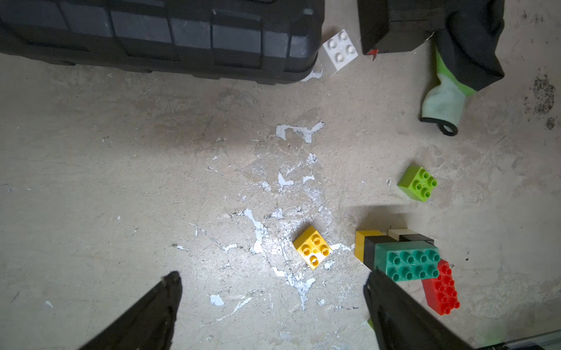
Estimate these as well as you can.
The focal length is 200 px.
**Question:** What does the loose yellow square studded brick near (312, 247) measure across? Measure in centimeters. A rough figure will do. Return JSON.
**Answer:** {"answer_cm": 3}

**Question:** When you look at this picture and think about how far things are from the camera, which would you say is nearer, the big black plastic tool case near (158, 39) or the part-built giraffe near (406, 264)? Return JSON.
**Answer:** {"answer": "big black plastic tool case"}

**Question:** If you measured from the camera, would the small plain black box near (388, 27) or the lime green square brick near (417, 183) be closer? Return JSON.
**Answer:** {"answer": "small plain black box"}

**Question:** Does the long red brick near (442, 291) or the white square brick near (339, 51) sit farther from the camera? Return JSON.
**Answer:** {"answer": "long red brick"}

